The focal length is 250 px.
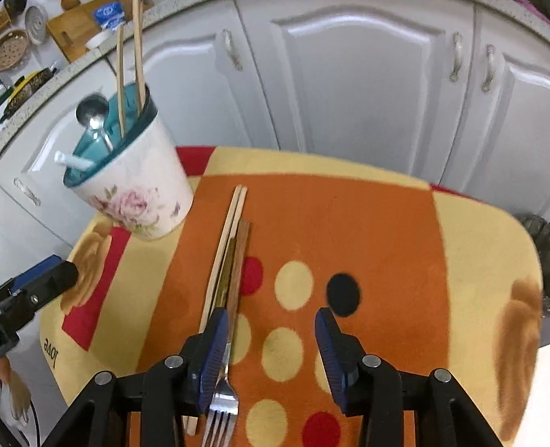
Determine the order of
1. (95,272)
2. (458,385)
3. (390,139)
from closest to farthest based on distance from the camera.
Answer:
(458,385) < (95,272) < (390,139)

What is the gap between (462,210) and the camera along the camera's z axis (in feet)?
0.624

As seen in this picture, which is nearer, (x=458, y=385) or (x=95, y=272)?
(x=458, y=385)

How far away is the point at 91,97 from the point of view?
18.2cm

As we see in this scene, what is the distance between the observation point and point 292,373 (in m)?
0.148

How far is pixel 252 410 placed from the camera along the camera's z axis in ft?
0.443

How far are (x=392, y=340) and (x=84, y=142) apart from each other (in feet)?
1.161

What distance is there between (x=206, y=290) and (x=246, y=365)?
74mm

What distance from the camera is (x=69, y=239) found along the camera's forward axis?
509 mm

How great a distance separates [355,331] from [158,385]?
0.140 metres

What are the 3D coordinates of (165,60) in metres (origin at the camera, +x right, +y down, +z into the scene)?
(-0.271, -0.430, 0.482)

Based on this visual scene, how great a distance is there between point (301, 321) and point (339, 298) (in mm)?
34

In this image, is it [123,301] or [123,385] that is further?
[123,301]

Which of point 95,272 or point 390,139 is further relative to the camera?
point 390,139

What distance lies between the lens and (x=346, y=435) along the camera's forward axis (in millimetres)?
112

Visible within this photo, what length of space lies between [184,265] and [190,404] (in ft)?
0.577

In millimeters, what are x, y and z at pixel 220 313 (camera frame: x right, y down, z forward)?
(-25, 41, 106)

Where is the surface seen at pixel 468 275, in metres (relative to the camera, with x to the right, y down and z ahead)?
(0.164, 0.038, 0.155)

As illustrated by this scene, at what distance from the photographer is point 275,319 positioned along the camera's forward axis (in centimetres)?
17.4

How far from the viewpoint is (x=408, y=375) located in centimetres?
6.7

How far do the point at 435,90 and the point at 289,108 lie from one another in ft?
1.087

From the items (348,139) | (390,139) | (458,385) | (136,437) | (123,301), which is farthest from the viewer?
(348,139)

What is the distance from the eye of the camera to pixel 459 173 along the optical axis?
0.477 metres
